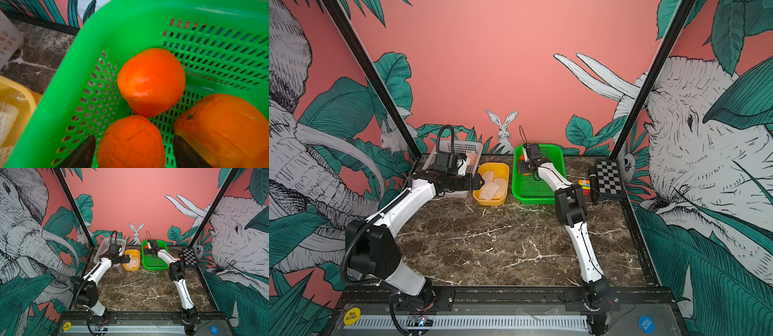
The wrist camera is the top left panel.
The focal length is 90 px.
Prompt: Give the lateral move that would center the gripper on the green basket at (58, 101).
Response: left: 53 millimeters

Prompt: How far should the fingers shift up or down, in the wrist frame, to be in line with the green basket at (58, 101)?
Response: up: 50 millimeters

